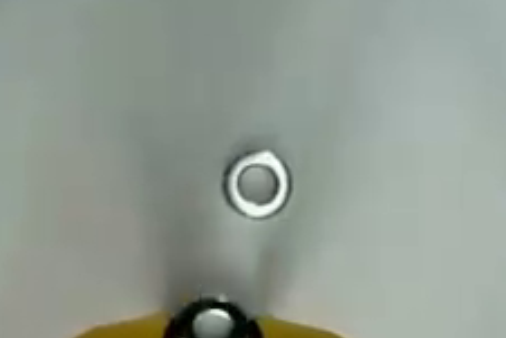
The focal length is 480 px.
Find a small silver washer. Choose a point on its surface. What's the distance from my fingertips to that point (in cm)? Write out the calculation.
Where the fingertips would meet: at (206, 332), depth ≈ 12.5 cm
Small silver washer: at (260, 160), depth ≈ 13.3 cm
Forward = object depth - fingertip depth = 13.3 - 12.5 = 0.8 cm
Right of the fingertips ≈ 1.5 cm
Down from the fingertips ≈ -4.9 cm
Total distance = √(forward² + right² + down²) = √(0.8² + 1.5² + (-4.9)²) = 5.2 cm
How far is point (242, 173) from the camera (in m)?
0.13
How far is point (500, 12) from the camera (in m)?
0.15
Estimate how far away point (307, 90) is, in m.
0.14
